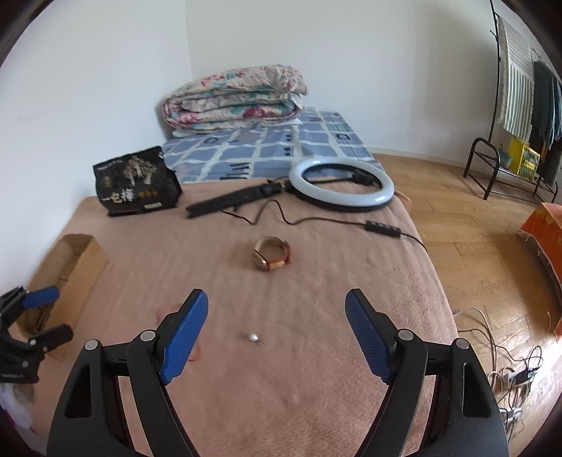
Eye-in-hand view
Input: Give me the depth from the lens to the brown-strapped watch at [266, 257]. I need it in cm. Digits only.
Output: 32.7
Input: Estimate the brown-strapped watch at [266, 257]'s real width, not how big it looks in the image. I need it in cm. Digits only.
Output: 5.4
